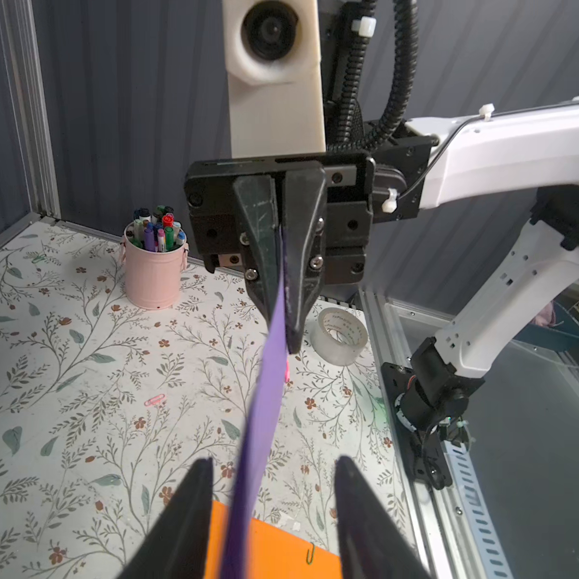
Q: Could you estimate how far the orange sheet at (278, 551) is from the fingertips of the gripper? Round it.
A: Roughly 0.35 m.
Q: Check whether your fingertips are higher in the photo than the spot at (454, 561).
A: Yes.
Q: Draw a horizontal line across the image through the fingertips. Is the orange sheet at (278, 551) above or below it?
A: Below.
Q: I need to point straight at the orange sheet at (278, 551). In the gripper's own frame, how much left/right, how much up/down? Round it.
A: Right by 0.01 m and down by 0.32 m.
